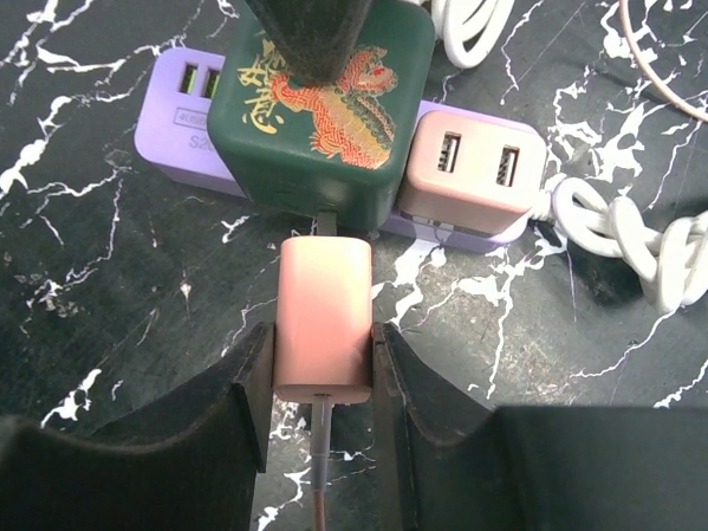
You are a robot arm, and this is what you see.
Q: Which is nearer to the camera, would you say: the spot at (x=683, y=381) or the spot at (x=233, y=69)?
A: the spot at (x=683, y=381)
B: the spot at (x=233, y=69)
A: B
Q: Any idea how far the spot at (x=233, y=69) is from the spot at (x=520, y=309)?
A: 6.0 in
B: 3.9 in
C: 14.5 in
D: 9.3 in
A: A
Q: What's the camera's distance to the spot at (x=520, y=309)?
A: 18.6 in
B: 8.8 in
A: B
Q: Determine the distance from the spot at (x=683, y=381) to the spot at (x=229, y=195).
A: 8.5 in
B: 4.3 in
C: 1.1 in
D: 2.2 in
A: A
